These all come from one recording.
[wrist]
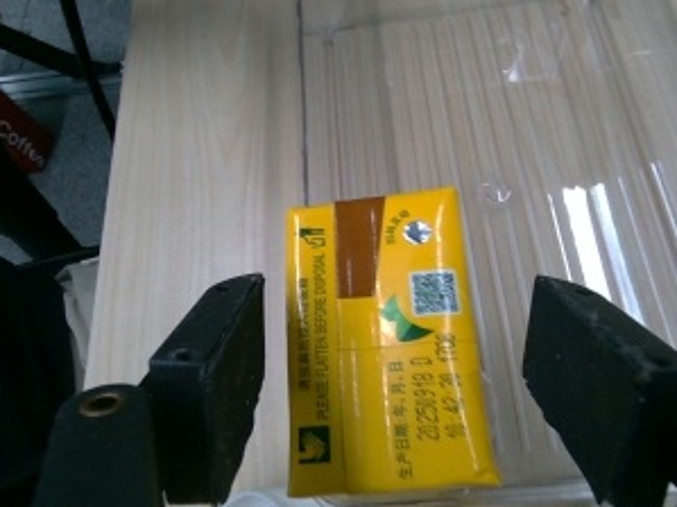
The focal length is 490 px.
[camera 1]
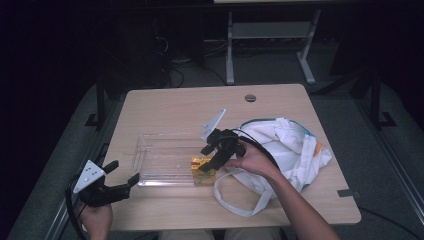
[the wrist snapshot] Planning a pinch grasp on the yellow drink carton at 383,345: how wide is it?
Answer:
1.5 inches
